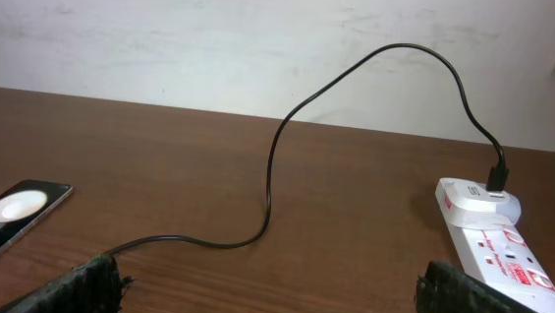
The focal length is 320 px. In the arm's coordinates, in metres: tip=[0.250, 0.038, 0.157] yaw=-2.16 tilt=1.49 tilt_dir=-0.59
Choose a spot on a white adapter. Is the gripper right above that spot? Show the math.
White adapter: at (482, 213)
Spot straight below the gripper: below the picture
Offset right in the picture ≈ 0.218 m
Offset up in the picture ≈ 0.192 m
Picture right, in the arm's axes = (cos(yaw), sin(yaw)) = (cos(-2.16), sin(-2.16)) = (-0.556, -0.831)
Picture up, in the arm's axes = (-sin(yaw), cos(yaw)) = (0.831, -0.556)
Move = offset right × picture right + offset up × picture up = 0.218 × (-0.556, -0.831) + 0.192 × (0.831, -0.556) = (0.038, -0.288) m
New position = tip + move = (0.250, 0.038) + (0.038, -0.288) = (0.288, -0.250) m
Length of the move = √(0.038² + (-0.288)²) = 0.290 m
Lined up (within 0.02 m)? 0.290 ≥ 0.02, so no
